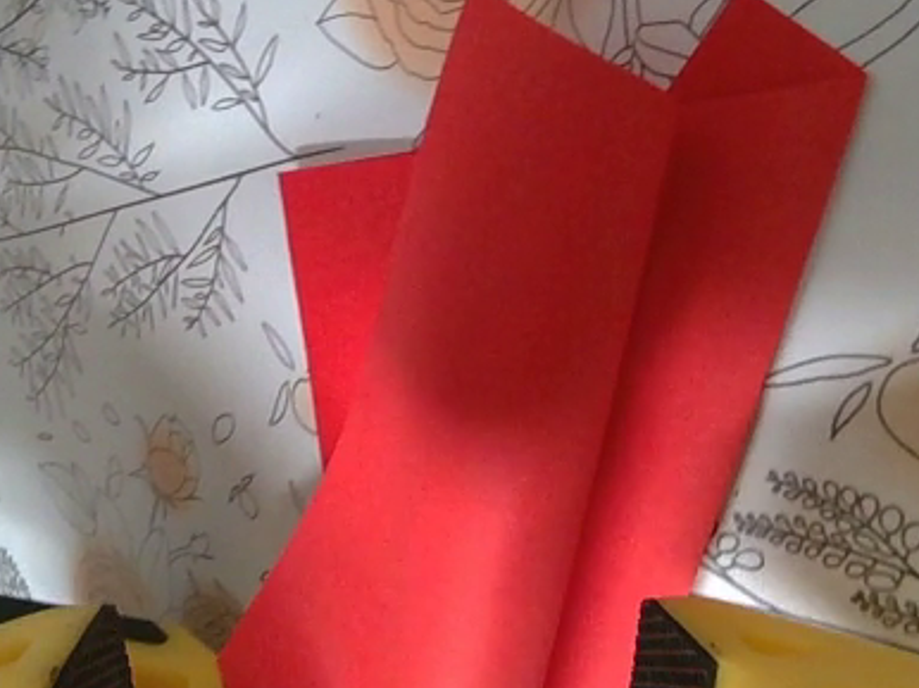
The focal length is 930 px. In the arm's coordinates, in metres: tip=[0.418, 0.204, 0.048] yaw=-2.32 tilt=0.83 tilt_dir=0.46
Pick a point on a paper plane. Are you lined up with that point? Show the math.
Paper plane: pixel (555, 410)
Going straight down, the gripper lands at: (496, 580)
Gap right in the picture ≈ 0.006 m
Gap up in the picture ≈ 0.022 m
Picture right, in the arm's axes = (cos(yaw), sin(yaw)) = (cos(-2.32), sin(-2.32)) = (-0.681, -0.732)
Picture up, in the arm's axes = (-sin(yaw), cos(yaw)) = (0.732, -0.681)
Move = gap right · picture right + gap up · picture up = 0.006 · (-0.681, -0.732) + 0.022 · (0.732, -0.681) = (0.012, -0.019) m
Target = tip + move = (0.418, 0.204) + (0.012, -0.019) = (0.430, 0.185) m
Distance to move = √(0.012² + (-0.019)²) = 0.022 m
Lined up (within 0.02 m)? 0.022 ≥ 0.02, so no
